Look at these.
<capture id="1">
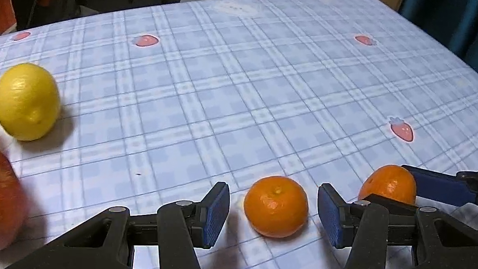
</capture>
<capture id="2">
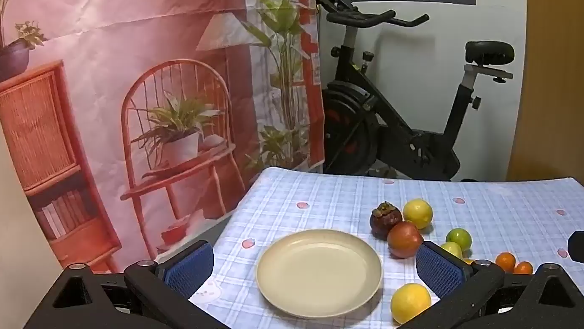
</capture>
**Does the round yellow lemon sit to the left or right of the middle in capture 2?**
right

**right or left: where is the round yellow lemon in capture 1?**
left

